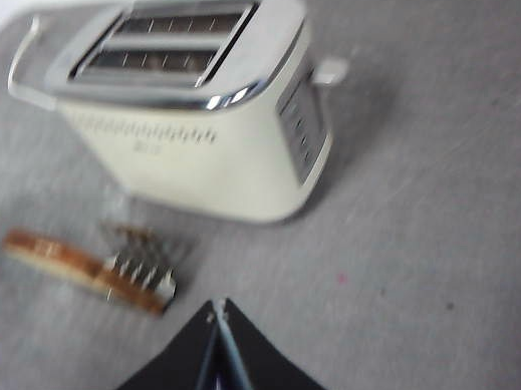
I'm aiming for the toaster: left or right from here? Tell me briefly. Left for the toaster.
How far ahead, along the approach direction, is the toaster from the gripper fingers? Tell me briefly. 0.261 m in the pointing direction.
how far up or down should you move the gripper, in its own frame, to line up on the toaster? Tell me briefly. 0.039 m up in the wrist view.
